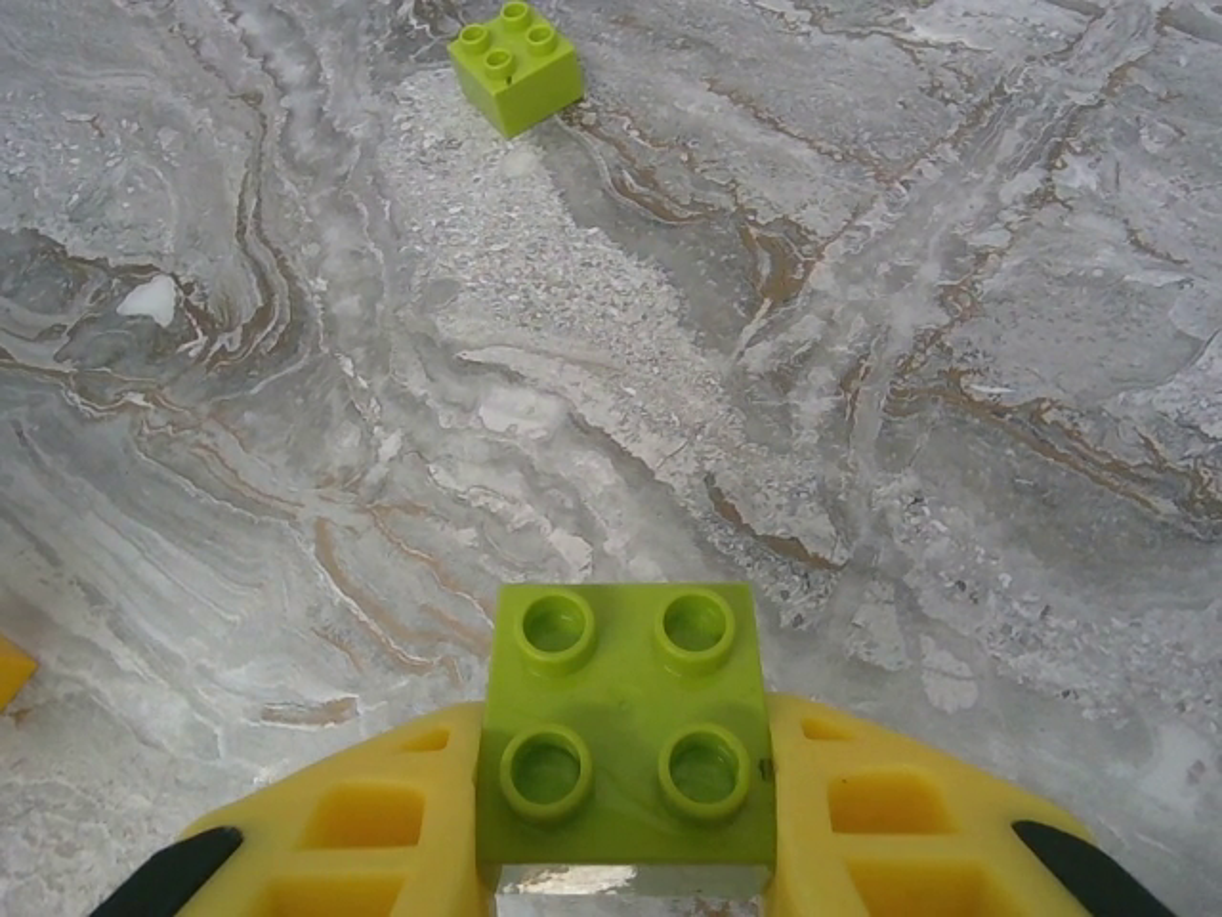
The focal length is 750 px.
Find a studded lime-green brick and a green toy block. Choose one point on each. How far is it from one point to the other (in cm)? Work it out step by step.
Studded lime-green brick: pixel (625, 746), depth ≈ 7.8 cm
Green toy block: pixel (516, 65), depth ≈ 23.7 cm
Gap in the image plane ≈ 15.9 cm
Depth gap = 23.7 − 7.8 = 15.9 cm
Distance = √(gap in the image plane² + depth gap²) = √(15.9² + 15.9²) = 22.5 cm
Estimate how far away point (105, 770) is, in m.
0.179
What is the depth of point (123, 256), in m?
0.249
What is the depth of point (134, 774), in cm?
17.8
